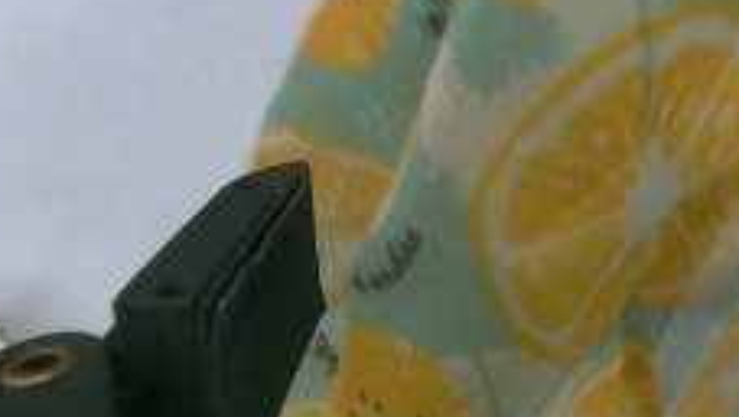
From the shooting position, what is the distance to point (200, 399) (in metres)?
0.072

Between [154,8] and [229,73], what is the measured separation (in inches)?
2.04

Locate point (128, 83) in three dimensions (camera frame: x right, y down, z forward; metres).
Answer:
(-0.108, -0.058, 0.339)

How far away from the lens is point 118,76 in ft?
1.116

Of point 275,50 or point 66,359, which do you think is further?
point 275,50

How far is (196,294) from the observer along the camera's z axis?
7.1 centimetres

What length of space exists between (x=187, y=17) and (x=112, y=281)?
0.134 m

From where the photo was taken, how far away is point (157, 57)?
346mm

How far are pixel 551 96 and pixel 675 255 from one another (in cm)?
2.8

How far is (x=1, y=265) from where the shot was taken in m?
0.300

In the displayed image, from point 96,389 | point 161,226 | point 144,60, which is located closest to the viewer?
point 96,389

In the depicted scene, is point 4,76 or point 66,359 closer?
point 66,359

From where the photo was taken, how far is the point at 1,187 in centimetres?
31.4

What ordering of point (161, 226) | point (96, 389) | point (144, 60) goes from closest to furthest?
1. point (96, 389)
2. point (161, 226)
3. point (144, 60)

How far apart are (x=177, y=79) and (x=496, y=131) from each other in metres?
0.279

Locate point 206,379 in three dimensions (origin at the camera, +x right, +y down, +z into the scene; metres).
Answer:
(-0.015, 0.016, 0.071)

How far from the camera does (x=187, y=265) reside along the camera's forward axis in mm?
76

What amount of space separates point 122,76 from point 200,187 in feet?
0.221

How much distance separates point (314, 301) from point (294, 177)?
0.017 meters

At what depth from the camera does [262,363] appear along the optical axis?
0.082m

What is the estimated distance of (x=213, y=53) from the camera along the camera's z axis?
0.350 m

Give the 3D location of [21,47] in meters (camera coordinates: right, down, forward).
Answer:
(-0.155, -0.074, 0.342)

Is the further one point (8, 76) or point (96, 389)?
point (8, 76)
